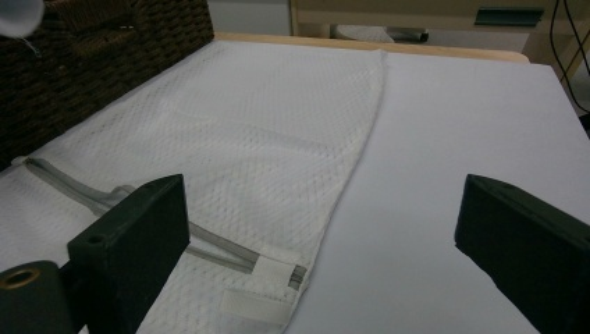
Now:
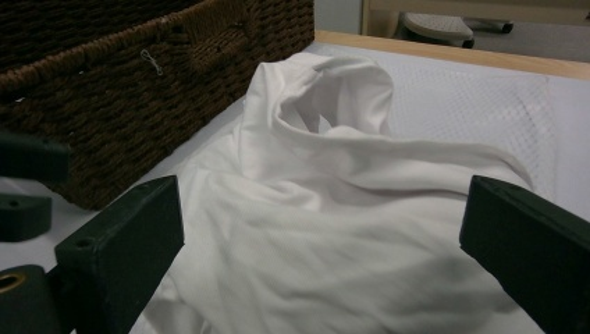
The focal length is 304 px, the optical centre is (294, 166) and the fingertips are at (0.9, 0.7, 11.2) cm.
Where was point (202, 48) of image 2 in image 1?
[86, 37]
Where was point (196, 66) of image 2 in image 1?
[80, 51]
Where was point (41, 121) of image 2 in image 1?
out of view
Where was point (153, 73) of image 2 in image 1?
[31, 55]
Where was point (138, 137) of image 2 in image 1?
[21, 114]
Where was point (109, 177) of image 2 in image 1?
out of view
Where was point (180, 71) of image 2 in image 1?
[62, 55]
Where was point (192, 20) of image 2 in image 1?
[68, 9]
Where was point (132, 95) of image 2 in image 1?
[10, 74]
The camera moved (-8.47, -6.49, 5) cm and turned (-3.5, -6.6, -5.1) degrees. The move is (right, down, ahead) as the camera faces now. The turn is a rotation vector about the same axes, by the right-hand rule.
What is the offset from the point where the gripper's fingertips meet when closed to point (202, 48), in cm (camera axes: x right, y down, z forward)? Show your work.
In image 1: (86, 37)
Lens distortion: small
Without the rotation = (86, 37) rotated by (3.5, 6.6, 5.1) degrees = (141, 8)
Disparity in x = 141 - 202 = -61 px
Pixels from centre = 141 - 294 = -153 px
Depth = (focal length · move right - pixels from centre · move ahead) / disparity = (304 · (-8.47) - (-153) · 5) / (-61) = (-2574.88 - (-765)) / (-61) = -1809.88 / (-61) = 29.7 cm
Right of the camera ≈ -9.1 cm
Down from the camera ≈ -11.7 cm
Offset = (right, down, depth) - fingertips = (-9.1, -11.7, 29.7) - (0.9, 0.7, 11.2) = (-10.0, -12.4, 18.5) cm
Would closing now pinch that exact spot? no
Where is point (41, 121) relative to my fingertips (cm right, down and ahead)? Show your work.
In image 1: out of view, so can't triangulate
Estimated depth ≈ 19.6 cm
Right of the camera ≈ -16.6 cm
Down from the camera ≈ -2.9 cm
Offset = (right, down, depth) - fingertips = (-16.6, -2.9, 19.6) - (0.9, 0.7, 11.2) = (-17.5, -3.6, 8.4) cm
Would closing now pinch that exact spot? no
